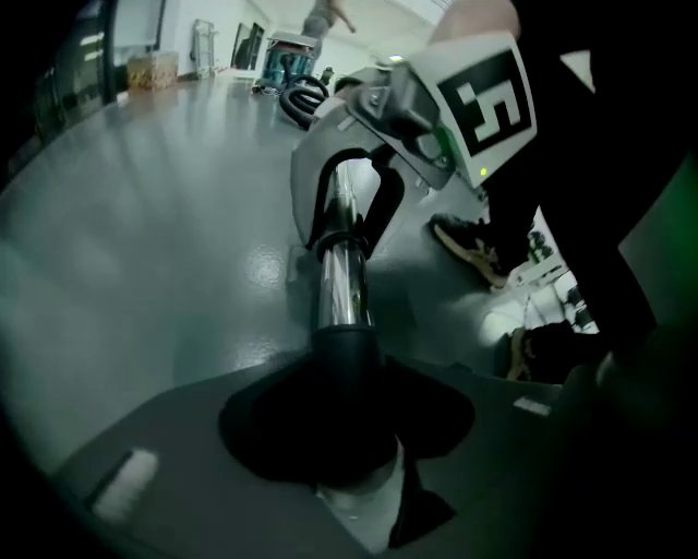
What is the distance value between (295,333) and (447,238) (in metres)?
0.416

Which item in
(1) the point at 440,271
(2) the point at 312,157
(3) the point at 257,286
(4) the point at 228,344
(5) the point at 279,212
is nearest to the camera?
(2) the point at 312,157

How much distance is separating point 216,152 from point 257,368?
1.406 feet

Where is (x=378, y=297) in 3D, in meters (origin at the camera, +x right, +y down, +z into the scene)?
(0.041, 0.029, 0.223)

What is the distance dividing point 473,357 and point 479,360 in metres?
0.022

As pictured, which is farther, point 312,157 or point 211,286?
point 211,286

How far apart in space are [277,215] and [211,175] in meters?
0.166

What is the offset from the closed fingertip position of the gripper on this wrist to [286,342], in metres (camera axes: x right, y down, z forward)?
(-0.070, 0.011, 0.039)

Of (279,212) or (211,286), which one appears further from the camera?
(279,212)

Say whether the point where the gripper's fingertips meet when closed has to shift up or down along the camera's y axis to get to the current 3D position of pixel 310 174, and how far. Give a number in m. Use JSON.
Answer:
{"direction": "up", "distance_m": 0.122}

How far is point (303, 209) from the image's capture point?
0.375 ft

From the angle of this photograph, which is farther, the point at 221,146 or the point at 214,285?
the point at 221,146

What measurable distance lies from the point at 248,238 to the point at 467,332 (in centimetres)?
40.0

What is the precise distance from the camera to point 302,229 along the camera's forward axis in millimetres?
125

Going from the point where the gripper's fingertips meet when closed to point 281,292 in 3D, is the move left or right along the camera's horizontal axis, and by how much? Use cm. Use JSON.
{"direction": "left", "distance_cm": 8.2}

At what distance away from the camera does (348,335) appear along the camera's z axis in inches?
3.62

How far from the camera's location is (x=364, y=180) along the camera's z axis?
394mm

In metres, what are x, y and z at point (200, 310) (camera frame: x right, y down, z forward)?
(-0.146, 0.033, 0.126)

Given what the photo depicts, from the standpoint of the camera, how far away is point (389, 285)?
243 millimetres

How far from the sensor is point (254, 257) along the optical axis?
0.178 metres

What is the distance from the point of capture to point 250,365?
125mm

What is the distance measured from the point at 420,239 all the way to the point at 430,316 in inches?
7.41

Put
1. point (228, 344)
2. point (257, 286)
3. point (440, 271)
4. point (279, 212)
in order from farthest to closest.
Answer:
point (440, 271)
point (279, 212)
point (257, 286)
point (228, 344)

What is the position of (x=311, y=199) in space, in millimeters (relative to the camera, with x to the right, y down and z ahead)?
(-27, -56, 110)

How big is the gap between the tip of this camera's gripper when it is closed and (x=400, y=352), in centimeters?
10.9

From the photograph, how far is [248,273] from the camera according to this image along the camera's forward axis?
0.166 m

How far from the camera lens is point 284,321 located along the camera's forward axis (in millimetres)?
158
